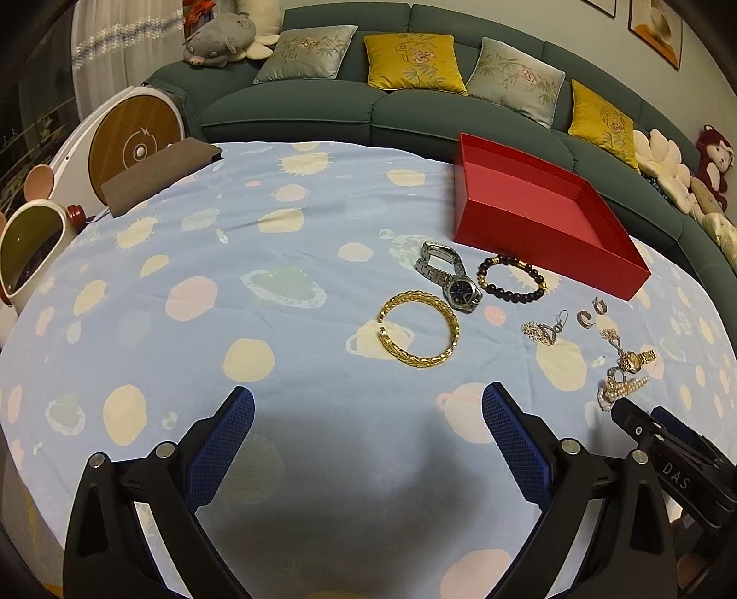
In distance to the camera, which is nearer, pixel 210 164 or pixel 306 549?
pixel 306 549

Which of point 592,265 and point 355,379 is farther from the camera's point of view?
point 592,265

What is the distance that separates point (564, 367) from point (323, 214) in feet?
0.850

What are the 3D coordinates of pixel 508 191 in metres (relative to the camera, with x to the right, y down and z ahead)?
(0.198, -0.170, 0.351)

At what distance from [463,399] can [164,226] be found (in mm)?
342

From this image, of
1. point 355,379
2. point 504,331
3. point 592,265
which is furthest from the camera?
point 592,265

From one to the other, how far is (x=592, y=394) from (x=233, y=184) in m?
0.440

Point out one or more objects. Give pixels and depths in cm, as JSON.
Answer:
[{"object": "tabletop", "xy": [231, 286], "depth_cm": 20.8}]

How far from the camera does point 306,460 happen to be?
137 mm

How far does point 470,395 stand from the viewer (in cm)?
16.8

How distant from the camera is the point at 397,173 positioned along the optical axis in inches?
13.59

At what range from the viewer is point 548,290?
0.765 feet

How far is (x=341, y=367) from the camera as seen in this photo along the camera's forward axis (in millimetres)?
174

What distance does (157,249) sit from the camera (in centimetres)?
23.1

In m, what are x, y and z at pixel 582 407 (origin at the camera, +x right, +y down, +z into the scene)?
(0.159, 0.073, 0.161)

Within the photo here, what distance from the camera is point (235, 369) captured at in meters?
0.166

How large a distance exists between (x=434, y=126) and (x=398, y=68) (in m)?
0.445

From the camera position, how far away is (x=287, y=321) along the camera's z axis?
0.633 feet
